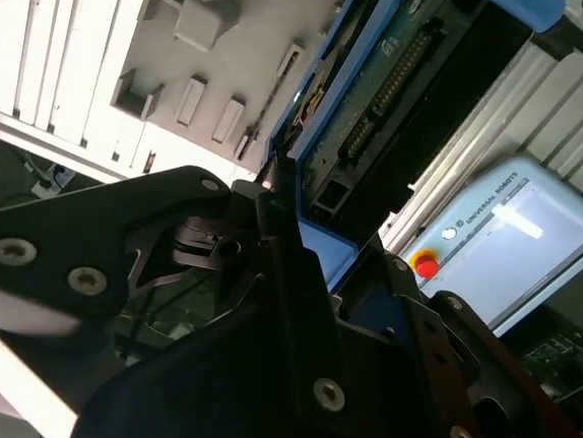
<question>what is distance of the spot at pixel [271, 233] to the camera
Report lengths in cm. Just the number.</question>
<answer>10.3</answer>
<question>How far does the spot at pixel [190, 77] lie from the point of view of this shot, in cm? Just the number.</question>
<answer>43.8</answer>
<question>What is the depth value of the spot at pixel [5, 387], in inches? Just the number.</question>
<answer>2.7</answer>
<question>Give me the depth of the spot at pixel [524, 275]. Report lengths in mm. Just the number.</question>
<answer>549</answer>
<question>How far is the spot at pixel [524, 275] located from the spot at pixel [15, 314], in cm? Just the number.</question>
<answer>61.1</answer>
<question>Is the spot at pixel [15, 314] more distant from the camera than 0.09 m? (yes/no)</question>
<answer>No.</answer>
